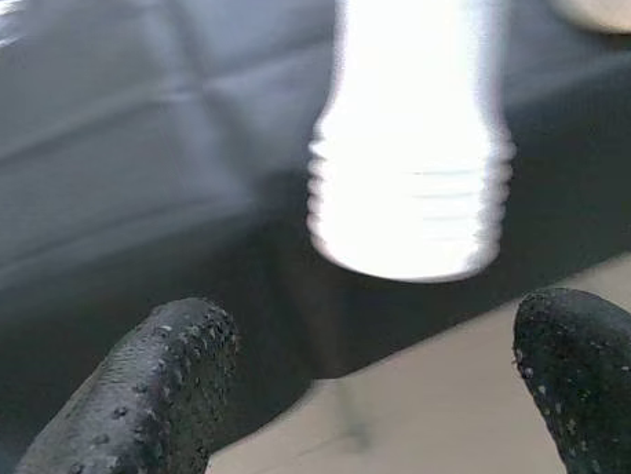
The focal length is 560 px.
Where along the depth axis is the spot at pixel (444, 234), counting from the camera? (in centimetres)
18.9 centimetres.
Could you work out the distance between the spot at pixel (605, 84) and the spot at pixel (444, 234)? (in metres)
About 0.109 metres, straight-line.
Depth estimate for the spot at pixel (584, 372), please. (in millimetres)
About 77 millimetres from the camera.
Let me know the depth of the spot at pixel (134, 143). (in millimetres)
Estimated at 235 millimetres.
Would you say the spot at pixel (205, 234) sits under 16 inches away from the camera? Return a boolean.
true
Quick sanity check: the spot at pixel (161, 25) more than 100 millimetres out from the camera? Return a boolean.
true
